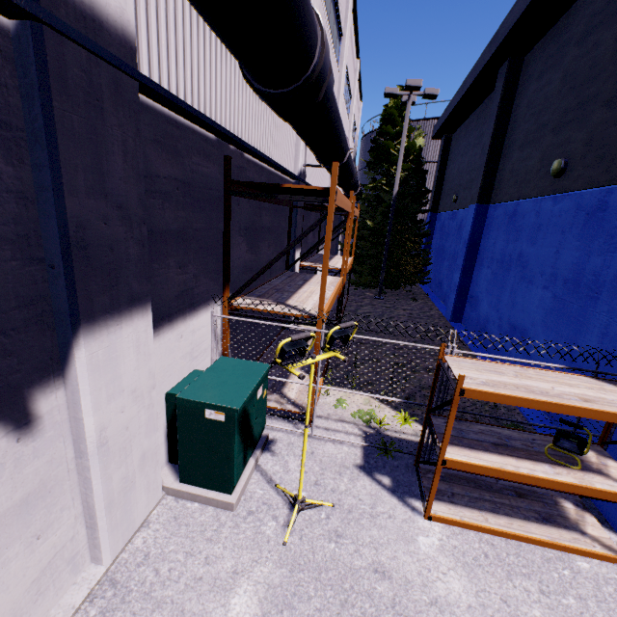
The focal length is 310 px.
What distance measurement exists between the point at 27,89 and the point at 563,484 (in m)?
6.58

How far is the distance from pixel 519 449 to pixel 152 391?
503cm

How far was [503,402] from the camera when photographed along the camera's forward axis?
3.72 meters

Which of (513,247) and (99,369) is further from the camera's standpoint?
(513,247)

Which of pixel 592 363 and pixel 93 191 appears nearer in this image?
pixel 93 191

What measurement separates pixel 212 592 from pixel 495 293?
36.5ft

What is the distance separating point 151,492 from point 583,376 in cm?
618

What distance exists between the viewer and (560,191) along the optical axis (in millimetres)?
7746

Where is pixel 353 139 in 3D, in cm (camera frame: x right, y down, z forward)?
(428, -1614, 2942)

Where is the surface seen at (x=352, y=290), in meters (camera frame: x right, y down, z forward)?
(2.64, -1.07, 18.55)

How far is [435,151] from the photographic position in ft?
78.5

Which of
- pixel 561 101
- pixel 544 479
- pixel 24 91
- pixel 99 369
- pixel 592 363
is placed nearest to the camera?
pixel 24 91

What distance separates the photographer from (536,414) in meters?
7.17

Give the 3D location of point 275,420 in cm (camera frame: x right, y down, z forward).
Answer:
(-63, 213, 586)

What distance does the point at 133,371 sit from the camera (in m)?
3.39

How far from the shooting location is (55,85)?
2.20 meters

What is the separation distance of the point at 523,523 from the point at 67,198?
6.56 metres

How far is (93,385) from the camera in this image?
9.44ft

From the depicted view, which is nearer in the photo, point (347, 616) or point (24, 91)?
point (24, 91)

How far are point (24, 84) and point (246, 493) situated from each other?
16.4 ft

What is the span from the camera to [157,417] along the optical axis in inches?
155

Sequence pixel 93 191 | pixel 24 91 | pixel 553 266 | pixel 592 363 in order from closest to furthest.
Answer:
pixel 24 91 < pixel 93 191 < pixel 592 363 < pixel 553 266

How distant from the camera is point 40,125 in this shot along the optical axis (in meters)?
2.21
